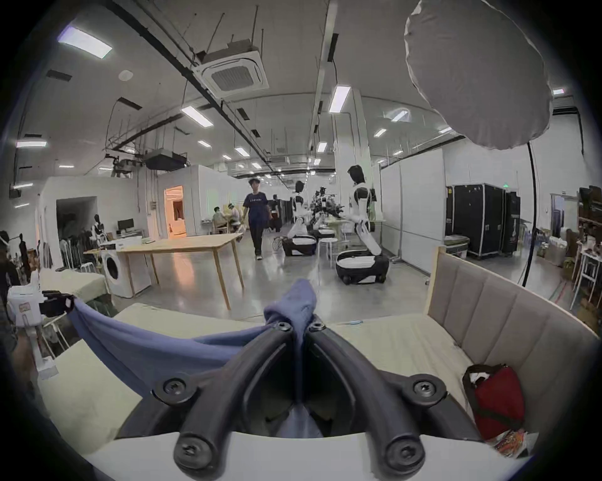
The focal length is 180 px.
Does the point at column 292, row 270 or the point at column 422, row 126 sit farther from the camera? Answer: The point at column 422, row 126.
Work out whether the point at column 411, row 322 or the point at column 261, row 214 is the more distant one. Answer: The point at column 261, row 214.
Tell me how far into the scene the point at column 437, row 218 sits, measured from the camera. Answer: Approx. 189 centimetres.
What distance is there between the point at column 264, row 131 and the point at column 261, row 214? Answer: Approx. 631 centimetres.
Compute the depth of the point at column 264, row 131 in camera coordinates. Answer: Approx. 755 centimetres.
